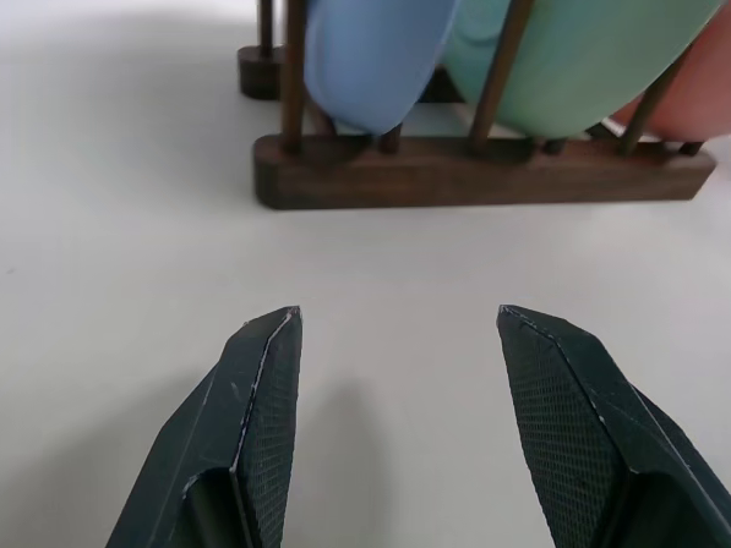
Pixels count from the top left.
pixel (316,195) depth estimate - 7.2 inches
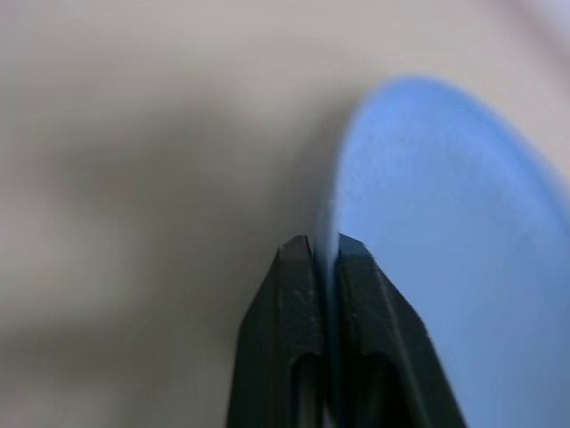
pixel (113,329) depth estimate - 3.4 inches
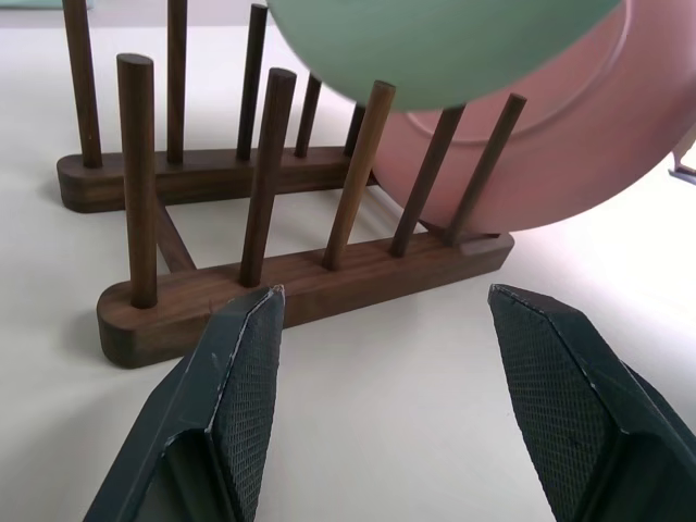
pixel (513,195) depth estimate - 8.3 inches
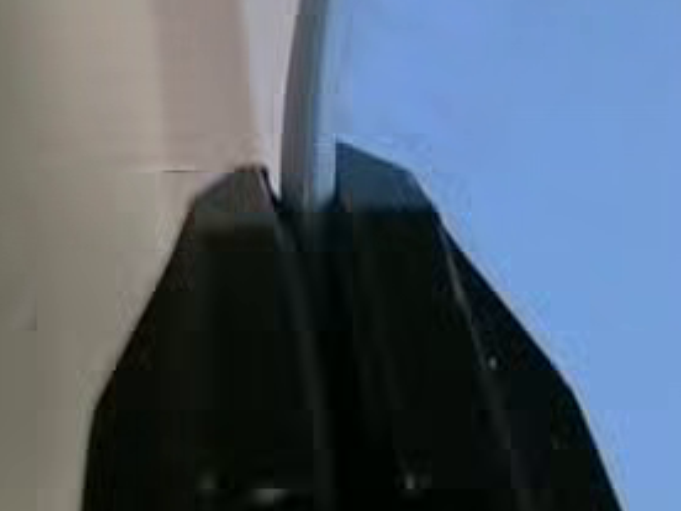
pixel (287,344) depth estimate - 2.7 inches
